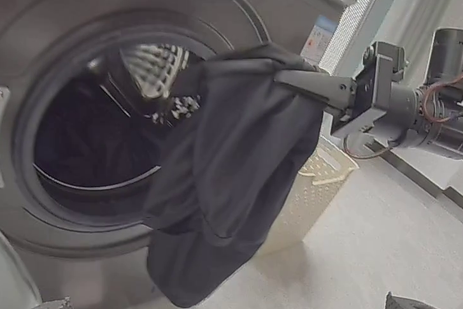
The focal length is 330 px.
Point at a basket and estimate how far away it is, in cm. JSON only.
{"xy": [317, 185], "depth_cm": 92.5}
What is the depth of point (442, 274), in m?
1.330
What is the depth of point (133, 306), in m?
0.688
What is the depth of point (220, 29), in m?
0.409
